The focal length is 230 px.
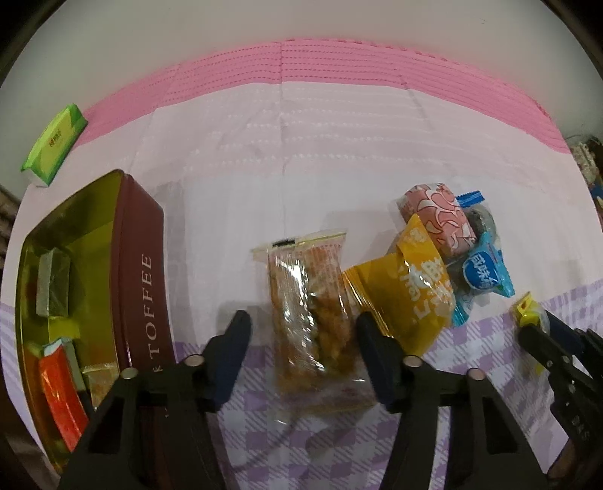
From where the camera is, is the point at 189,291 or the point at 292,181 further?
the point at 292,181

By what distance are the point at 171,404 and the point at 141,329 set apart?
2.46 inches

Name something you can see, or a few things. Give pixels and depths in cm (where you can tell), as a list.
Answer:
- clear orange snack packet [314, 320]
- pink pack [440, 215]: 11.3 cm
- brown toffee tin [139, 279]: 10.6 cm
- blue pack [485, 271]: 9.8 cm
- green tissue pack [56, 145]
- yellow pack [410, 287]: 9.5 cm

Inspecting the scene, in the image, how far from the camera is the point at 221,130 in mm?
169

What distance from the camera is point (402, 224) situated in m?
0.137

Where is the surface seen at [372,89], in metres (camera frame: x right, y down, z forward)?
(0.072, -0.169, 0.185)

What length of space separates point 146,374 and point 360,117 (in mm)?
222

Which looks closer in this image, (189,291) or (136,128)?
(189,291)

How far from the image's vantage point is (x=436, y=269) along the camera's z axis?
0.096 m

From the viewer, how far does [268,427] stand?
102 mm

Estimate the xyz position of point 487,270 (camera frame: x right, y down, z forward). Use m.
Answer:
(0.102, 0.008, 0.098)

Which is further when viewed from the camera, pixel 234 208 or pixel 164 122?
pixel 164 122

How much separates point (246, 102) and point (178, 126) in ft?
0.231

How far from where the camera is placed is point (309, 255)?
0.115 meters

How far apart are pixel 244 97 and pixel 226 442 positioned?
0.276m

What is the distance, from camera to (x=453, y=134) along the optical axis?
166mm

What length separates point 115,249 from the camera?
0.295ft

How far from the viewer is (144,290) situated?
0.109m
